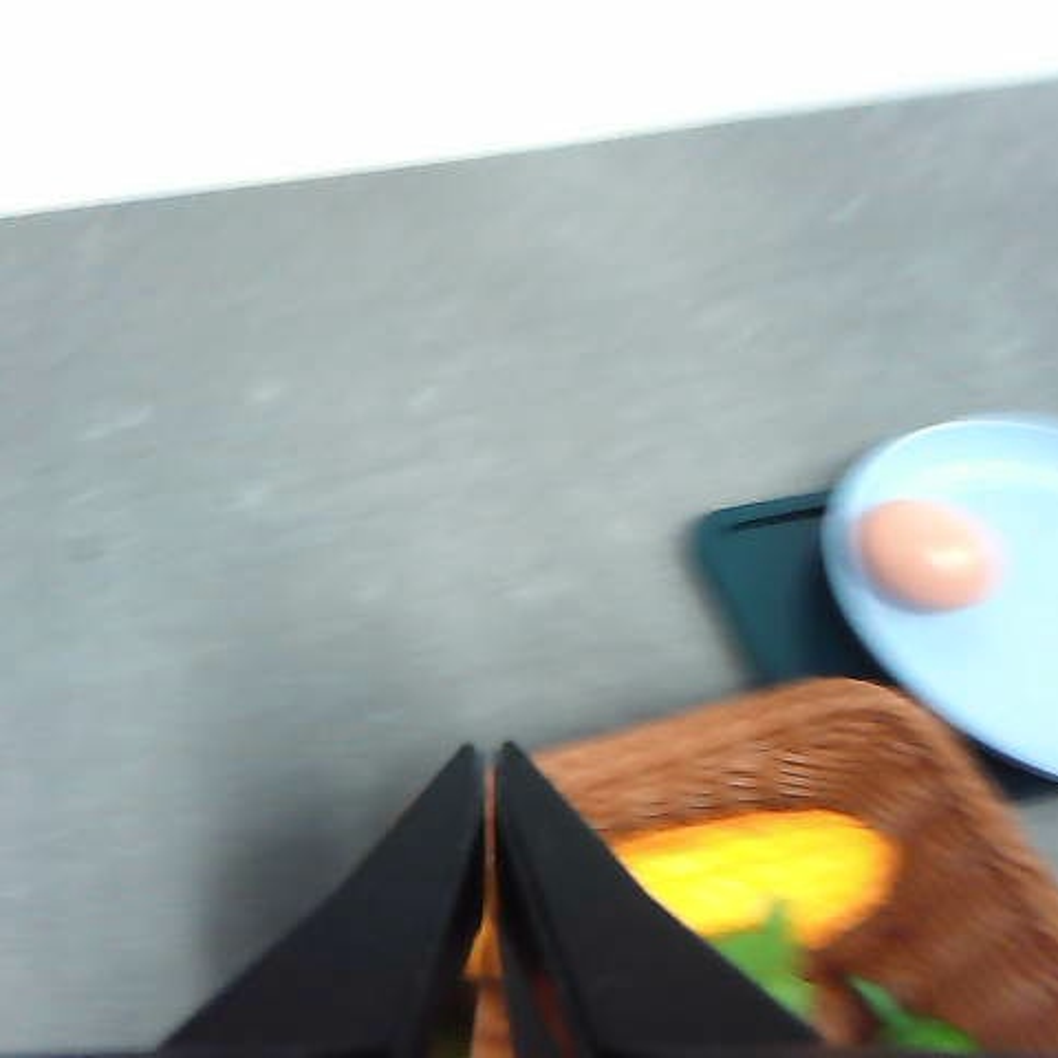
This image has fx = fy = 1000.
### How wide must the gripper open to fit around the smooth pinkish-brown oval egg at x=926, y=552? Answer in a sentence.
From the image, the width of the smooth pinkish-brown oval egg at x=926, y=552 is estimated at 56 millimetres.

